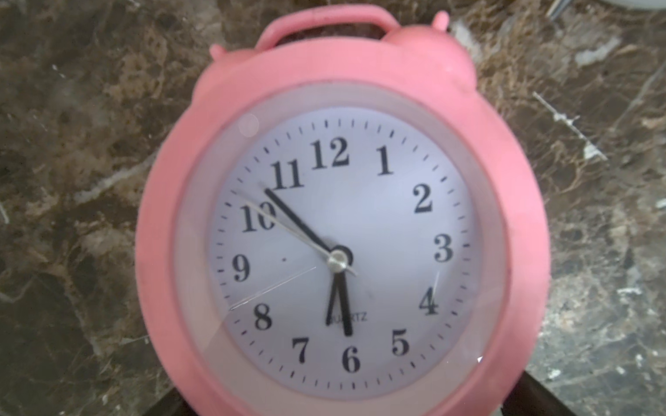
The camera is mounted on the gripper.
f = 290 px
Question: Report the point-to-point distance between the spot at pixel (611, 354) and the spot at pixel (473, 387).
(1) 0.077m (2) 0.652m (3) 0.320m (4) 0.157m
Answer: 1

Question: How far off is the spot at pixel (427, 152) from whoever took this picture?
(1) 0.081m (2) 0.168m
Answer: 1

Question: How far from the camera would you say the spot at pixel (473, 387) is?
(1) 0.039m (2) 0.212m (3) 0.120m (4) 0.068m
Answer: 4

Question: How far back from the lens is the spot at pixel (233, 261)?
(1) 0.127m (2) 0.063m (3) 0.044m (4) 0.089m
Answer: 4

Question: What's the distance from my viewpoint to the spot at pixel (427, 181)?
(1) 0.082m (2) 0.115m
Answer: 1

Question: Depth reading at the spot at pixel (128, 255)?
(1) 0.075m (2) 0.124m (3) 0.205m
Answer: 2

